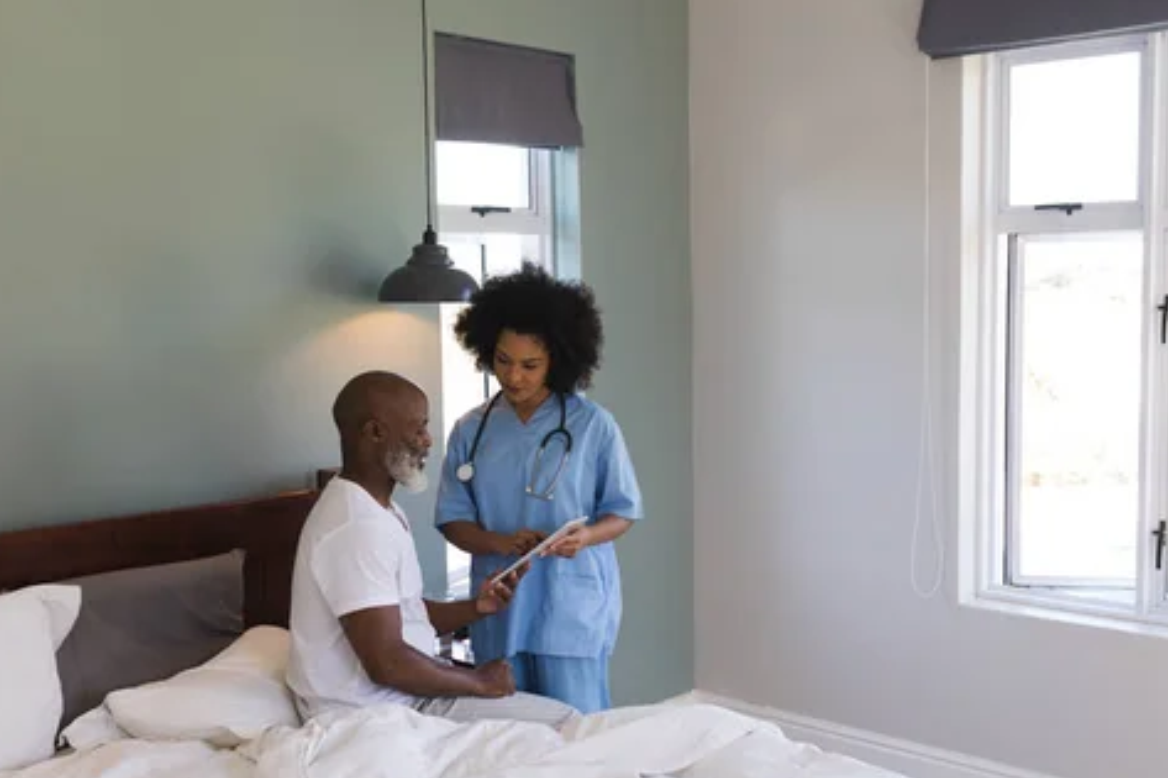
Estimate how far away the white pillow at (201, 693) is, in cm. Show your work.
Opposite edges: (106, 709), (290, 645)
True size ~ 36.7 cm
Size in the image = sqrt((290 - 106)**2 + (709 - 645)**2) = 195 px
Focal length ~ 1350 px
Depth = focal length * true size / size in the image = 1350 * 36.7 / 195 = 254.1 cm
